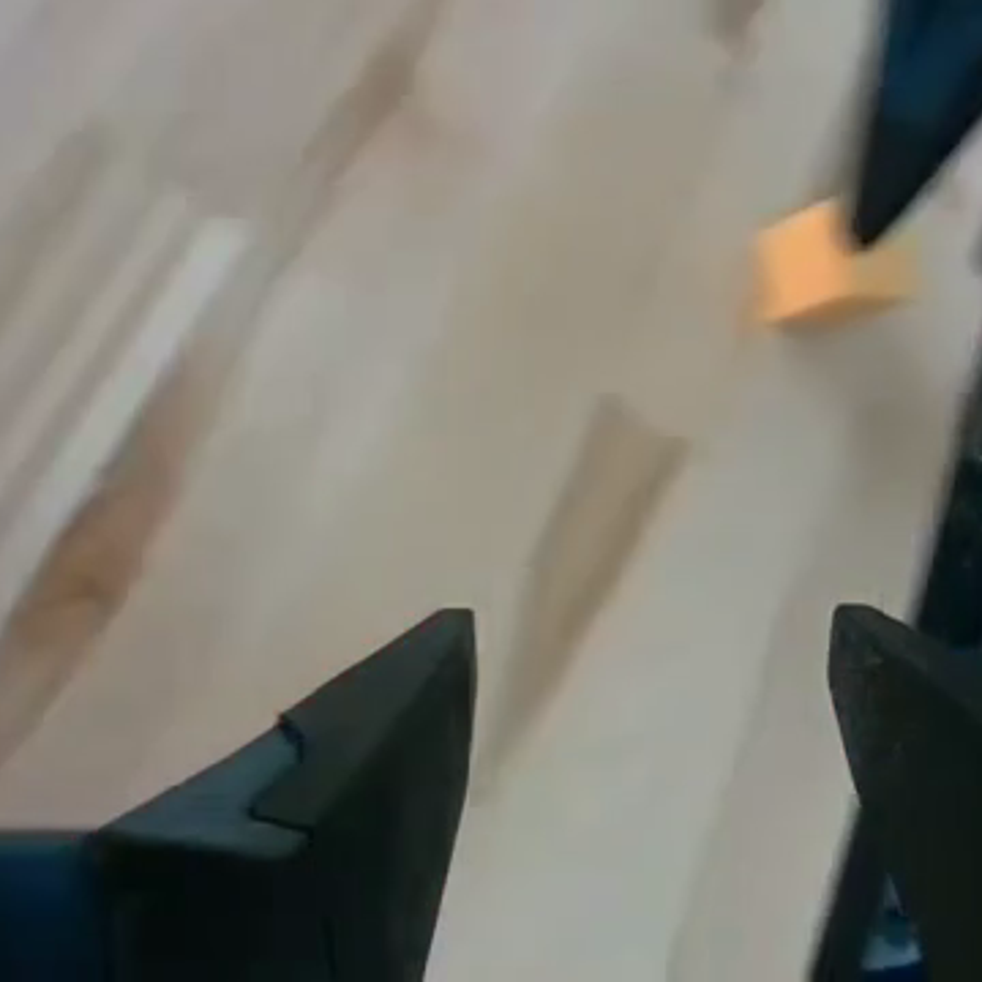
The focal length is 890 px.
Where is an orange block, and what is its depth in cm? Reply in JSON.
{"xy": [830, 282], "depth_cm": 25.5}
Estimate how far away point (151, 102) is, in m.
0.190
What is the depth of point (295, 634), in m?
0.194
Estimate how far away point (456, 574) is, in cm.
21.4
